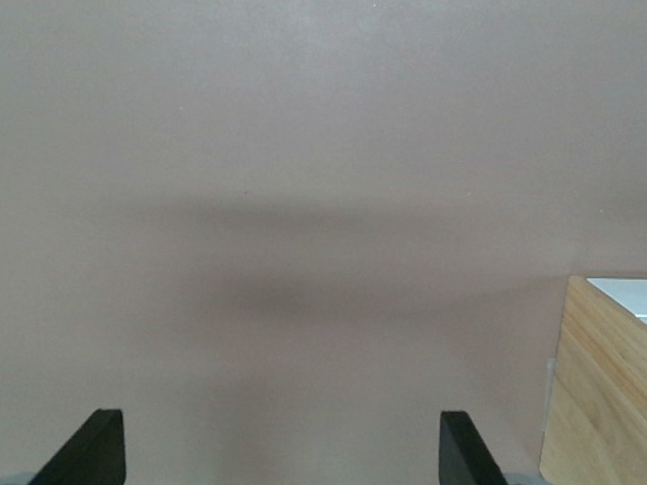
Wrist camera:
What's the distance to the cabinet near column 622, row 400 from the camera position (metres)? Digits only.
0.489

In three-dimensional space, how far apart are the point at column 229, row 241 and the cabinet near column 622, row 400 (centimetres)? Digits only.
41.0

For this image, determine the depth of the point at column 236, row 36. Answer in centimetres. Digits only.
51.9

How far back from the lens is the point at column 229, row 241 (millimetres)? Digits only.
581

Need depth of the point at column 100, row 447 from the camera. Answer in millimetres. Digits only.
136

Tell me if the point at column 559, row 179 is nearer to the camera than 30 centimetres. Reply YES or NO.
NO.

